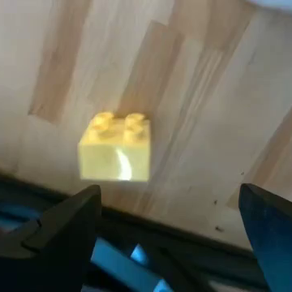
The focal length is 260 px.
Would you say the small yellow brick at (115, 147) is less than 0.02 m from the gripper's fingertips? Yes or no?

No

